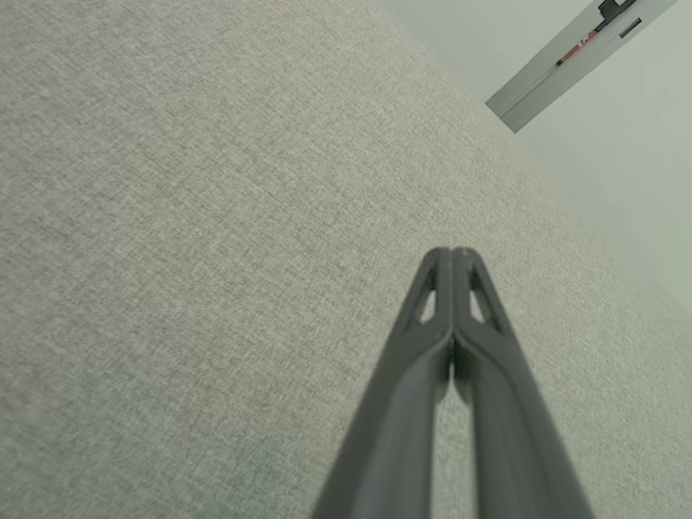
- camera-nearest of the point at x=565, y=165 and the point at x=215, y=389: point at x=215, y=389
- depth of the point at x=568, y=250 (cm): 33.7
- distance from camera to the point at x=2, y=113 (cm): 16.5
